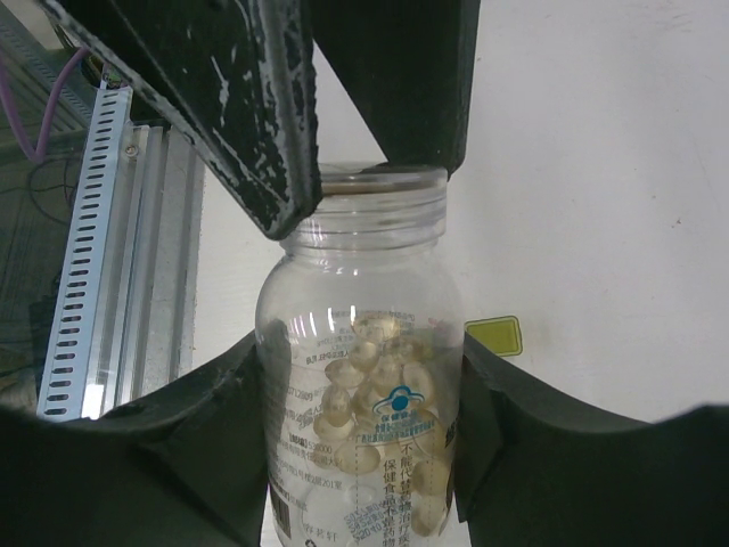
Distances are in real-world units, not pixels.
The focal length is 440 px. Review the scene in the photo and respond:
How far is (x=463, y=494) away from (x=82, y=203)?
44.5 cm

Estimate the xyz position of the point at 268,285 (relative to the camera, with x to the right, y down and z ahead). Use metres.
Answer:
(-0.023, 0.002, 0.106)

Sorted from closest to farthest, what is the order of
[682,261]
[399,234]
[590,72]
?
[399,234]
[682,261]
[590,72]

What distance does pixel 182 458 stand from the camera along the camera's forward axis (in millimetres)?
64

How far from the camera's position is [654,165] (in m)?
0.385

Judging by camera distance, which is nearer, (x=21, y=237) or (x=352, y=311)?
(x=352, y=311)

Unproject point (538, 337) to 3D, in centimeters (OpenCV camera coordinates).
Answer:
(13.3, 4.7, 34.2)

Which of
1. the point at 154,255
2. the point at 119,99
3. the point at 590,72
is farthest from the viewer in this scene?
the point at 119,99

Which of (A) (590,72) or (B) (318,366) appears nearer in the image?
(B) (318,366)

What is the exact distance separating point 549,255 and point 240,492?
12.93 inches

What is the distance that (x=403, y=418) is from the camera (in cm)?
9.5

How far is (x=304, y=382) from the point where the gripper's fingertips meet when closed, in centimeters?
5.6

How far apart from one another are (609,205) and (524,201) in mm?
71

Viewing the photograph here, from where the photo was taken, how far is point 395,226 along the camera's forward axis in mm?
88

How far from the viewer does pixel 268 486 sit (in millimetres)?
126

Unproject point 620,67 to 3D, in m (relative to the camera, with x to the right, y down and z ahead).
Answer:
(0.245, -0.202, 0.424)

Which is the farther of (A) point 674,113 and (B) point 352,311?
(A) point 674,113

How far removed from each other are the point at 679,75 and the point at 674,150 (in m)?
0.087

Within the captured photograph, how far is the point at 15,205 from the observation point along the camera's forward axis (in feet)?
3.065

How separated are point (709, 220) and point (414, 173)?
15.38 inches

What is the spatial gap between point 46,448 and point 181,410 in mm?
33

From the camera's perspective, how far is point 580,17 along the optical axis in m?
0.449

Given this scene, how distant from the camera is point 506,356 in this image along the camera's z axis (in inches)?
12.22

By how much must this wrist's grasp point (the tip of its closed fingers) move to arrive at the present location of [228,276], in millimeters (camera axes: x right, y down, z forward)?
(-116, -18, 229)

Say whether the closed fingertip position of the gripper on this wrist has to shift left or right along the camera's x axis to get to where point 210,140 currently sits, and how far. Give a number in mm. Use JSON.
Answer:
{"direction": "left", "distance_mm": 25}

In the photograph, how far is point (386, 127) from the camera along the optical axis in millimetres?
113

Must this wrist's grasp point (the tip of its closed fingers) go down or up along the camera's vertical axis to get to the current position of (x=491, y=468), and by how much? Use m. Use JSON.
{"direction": "down", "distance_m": 0.020}
